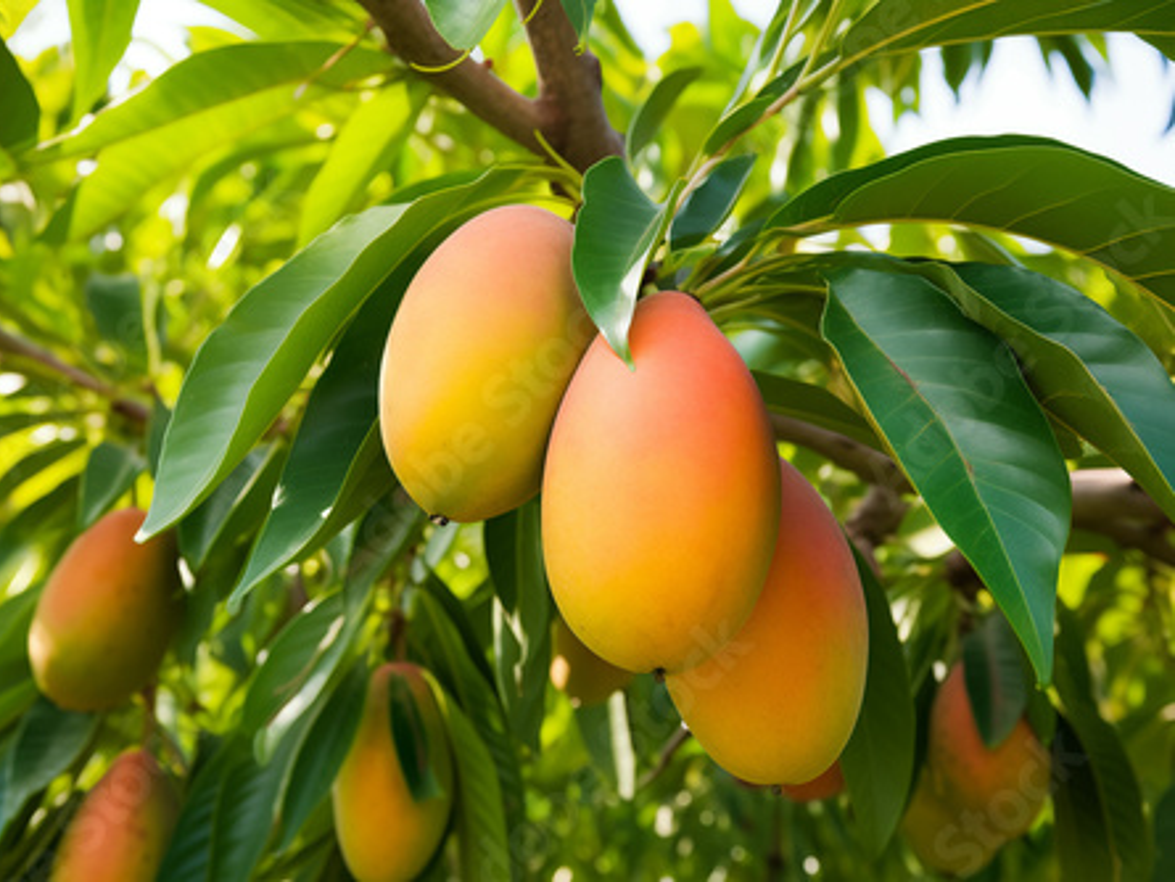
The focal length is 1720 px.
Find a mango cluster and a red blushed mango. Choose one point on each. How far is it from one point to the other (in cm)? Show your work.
Mango cluster: at (635, 492), depth ≈ 52.4 cm
Red blushed mango: at (661, 492), depth ≈ 52.4 cm
Offset across the image ≈ 0.8 cm
Depth offset = 52.4 - 52.4 = 0.0 cm
Total distance = √(offset across the image² + depth offset²) = √(0.8² + 0.0²) = 0.8 cm
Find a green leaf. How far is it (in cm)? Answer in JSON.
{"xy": [959, 439], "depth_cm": 51.8}
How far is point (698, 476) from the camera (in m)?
0.525
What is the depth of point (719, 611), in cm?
52.9
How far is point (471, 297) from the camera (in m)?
0.574
